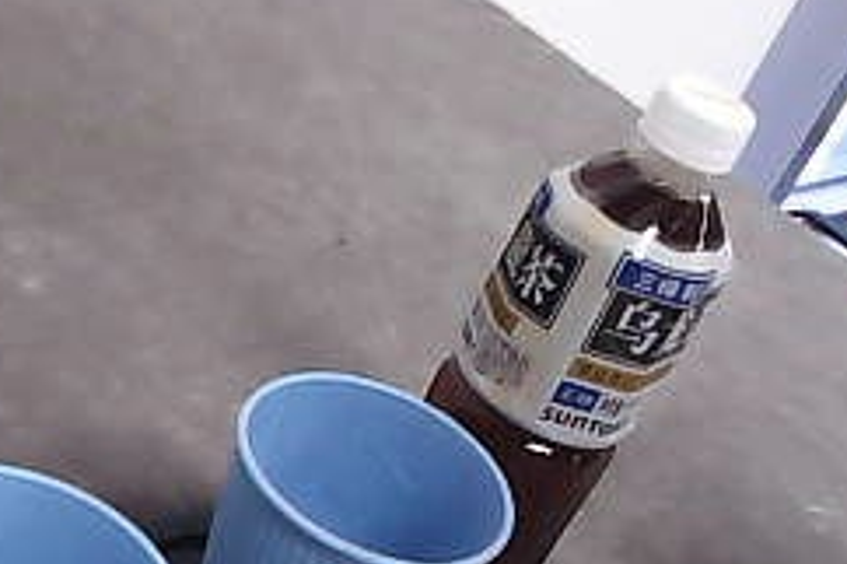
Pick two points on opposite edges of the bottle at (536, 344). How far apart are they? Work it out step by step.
Actual size ≈ 5.9 cm
Opposite edges: (474, 307), (637, 404)
Apparent size = √((637 - 474)² + (404 - 307)²) = 190 px
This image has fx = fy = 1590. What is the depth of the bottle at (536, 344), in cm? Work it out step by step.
Distance = focal length · actual size / apparent size = 1590 · 5.9 / 190 = 49.4 cm
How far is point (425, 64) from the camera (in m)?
1.028
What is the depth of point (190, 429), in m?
0.641
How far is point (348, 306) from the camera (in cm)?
75.7
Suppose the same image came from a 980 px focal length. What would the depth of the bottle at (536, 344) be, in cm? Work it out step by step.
Distance = focal length · actual size / apparent size = 980 · 5.9 / 190 = 30.4 cm
